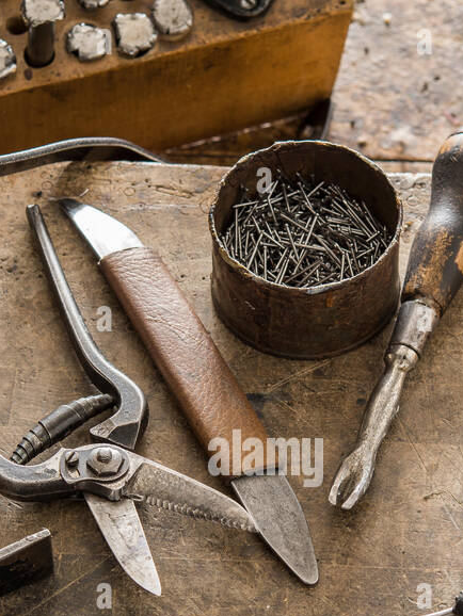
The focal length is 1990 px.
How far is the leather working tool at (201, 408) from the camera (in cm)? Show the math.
Opposite edges: (102, 212), (315, 584)
Physical size across the view: about 17.9 cm
Size in pixels = sqrt((315 - 102)^2 + (584 - 212)^2) = 429 px
Depth = focal length * physical size / size in pixels = 1990 * 17.9 / 429 = 83.0 cm
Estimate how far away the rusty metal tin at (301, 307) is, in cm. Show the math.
Opposite edges: (304, 141), (304, 358)
Physical size across the view: about 9.1 cm
Size in pixels = 358 - 141 = 217 px
Depth = focal length * physical size / size in pixels = 1990 * 9.1 / 217 = 83.5 cm
